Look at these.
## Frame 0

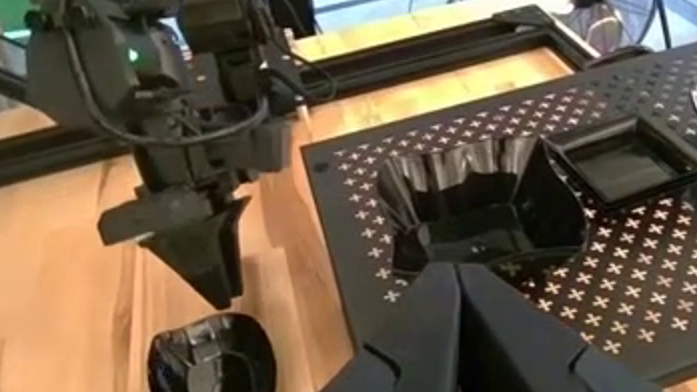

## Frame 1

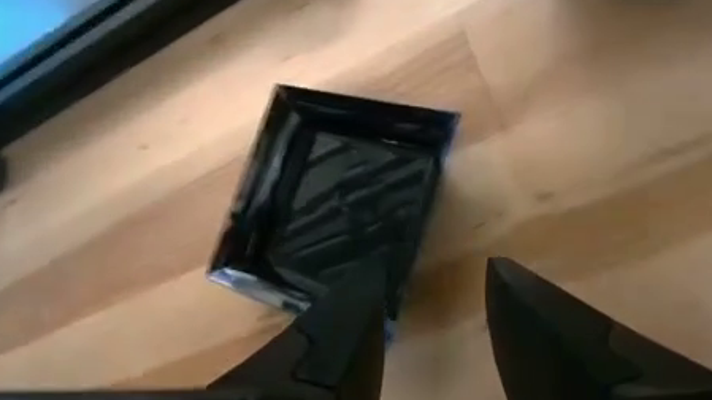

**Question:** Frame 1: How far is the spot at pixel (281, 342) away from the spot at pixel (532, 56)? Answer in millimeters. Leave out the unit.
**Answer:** 116

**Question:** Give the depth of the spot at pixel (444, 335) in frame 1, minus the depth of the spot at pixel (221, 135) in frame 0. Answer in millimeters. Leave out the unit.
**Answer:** -299

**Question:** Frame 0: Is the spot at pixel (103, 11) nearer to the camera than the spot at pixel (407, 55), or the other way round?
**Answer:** spot at pixel (103, 11)

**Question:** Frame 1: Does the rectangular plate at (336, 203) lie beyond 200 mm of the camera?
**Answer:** No.

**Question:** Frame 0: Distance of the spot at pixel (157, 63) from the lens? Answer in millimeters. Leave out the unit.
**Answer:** 420

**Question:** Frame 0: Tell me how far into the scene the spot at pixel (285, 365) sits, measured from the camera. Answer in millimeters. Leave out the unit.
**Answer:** 483

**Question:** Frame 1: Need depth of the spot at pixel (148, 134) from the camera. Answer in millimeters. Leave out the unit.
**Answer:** 216

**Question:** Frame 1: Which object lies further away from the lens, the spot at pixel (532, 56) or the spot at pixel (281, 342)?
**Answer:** spot at pixel (532, 56)

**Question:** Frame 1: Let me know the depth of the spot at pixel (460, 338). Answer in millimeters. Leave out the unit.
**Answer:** 136

